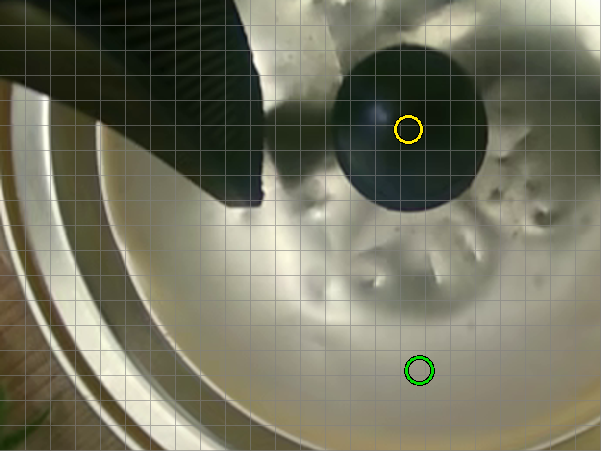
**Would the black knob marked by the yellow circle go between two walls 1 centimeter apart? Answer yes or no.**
No

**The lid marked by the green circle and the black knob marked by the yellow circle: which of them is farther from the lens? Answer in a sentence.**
The lid is the more distant one.

